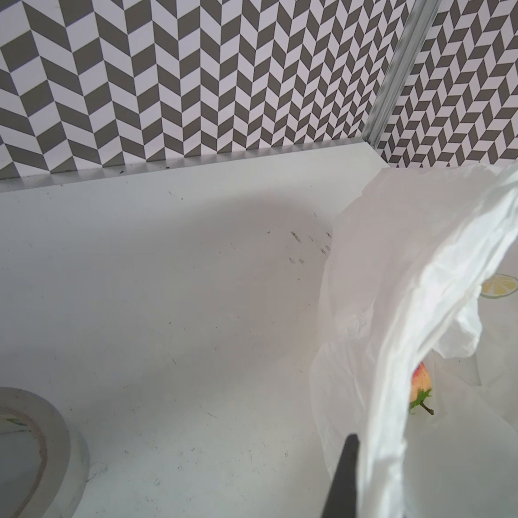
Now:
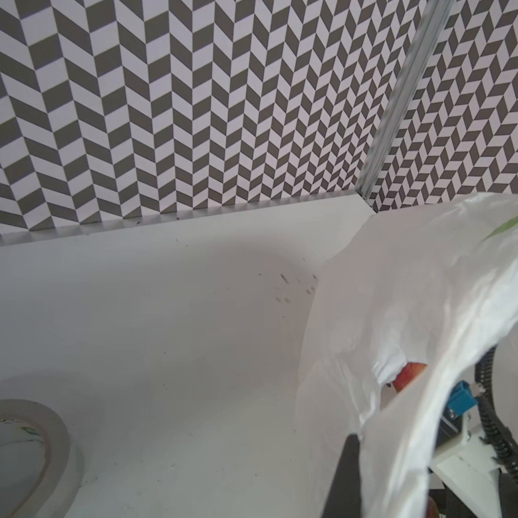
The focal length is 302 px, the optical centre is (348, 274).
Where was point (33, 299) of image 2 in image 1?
[2, 264]
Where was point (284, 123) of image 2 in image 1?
[287, 51]
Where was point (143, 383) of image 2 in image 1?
[148, 358]
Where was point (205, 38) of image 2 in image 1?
out of view
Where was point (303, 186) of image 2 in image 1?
[306, 132]
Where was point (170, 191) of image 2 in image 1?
[156, 135]
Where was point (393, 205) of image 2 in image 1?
[405, 156]
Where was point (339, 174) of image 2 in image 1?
[346, 119]
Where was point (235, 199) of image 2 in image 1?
[232, 146]
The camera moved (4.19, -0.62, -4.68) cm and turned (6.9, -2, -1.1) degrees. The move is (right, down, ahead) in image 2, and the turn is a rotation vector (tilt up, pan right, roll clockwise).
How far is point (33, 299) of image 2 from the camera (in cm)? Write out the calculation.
In image 1: (2, 264)
Lens distortion: small
Corrected for the turn = (2, 264) rotated by (-6.9, 2, 1.1) degrees = (25, 294)
Disparity in x = 25 − 33 = -8 px, too small to triangulate
Depth by eye ≈ 33.0 cm
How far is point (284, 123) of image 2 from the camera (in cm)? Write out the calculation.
In image 1: (287, 51)
Lens distortion: small, but non-square pixels can throw off triangulation
Depth by eye ≈ 51.1 cm
